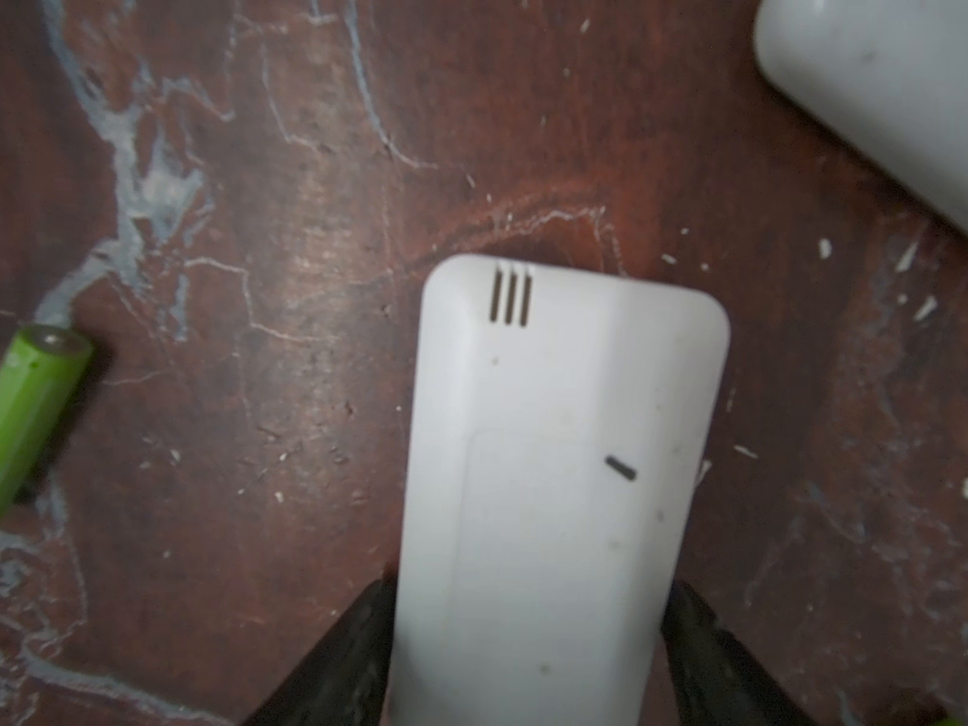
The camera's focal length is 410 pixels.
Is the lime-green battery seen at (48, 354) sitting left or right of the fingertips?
left
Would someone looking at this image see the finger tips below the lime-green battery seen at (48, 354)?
yes
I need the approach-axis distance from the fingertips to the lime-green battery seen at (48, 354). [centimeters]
0.9
